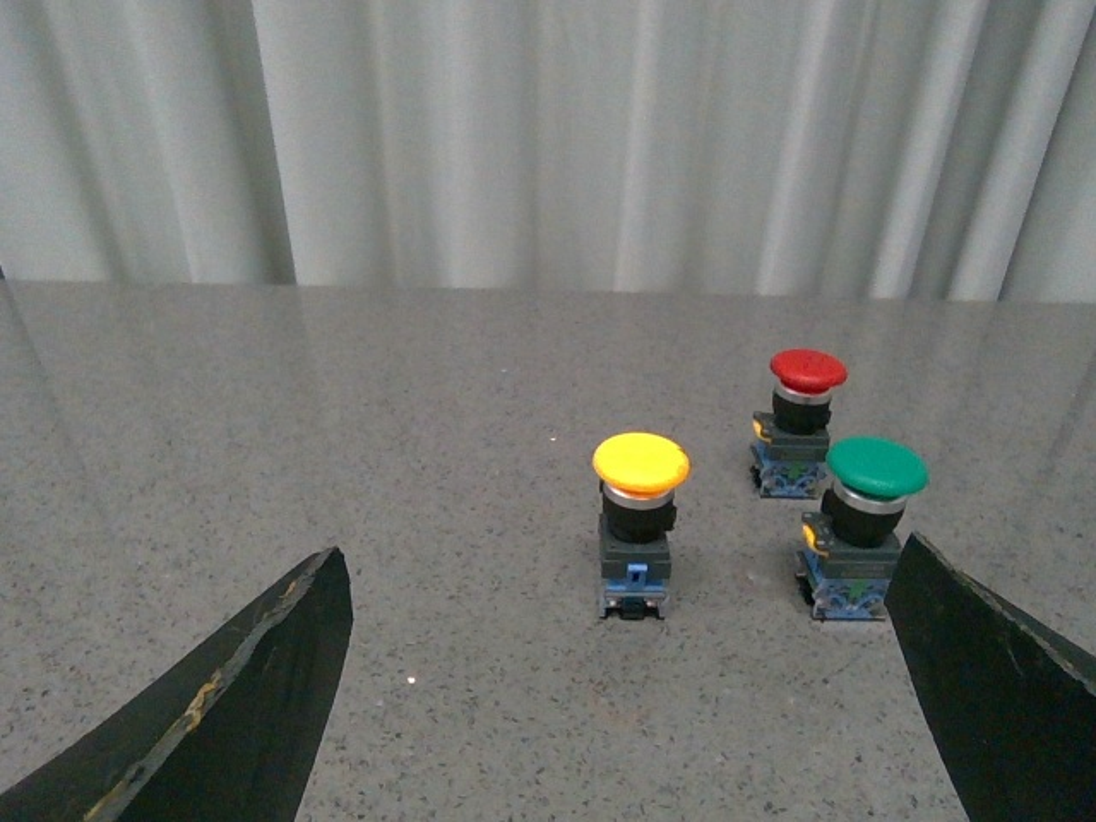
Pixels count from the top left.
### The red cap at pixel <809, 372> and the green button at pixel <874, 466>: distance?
approximately 8.7 cm

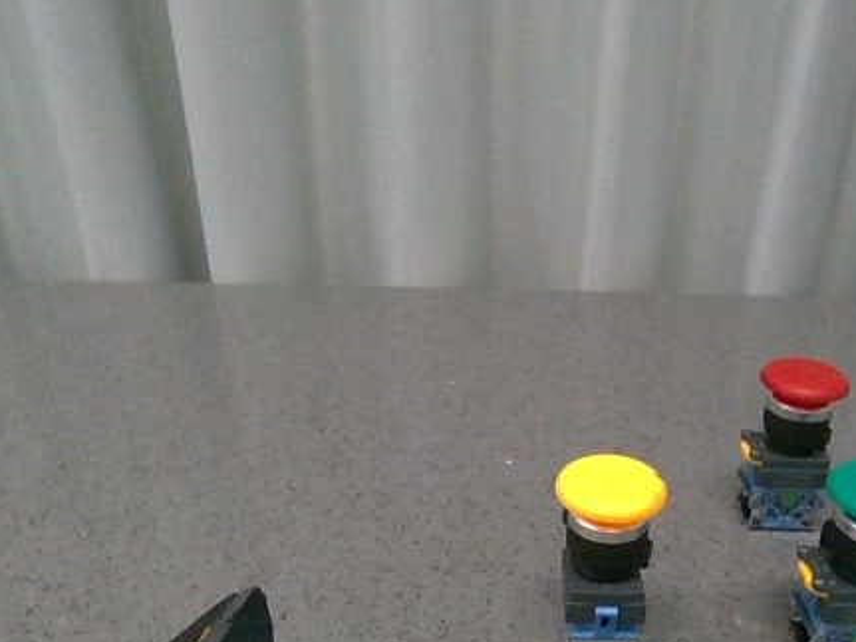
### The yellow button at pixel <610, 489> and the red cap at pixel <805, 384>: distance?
approximately 12.7 cm

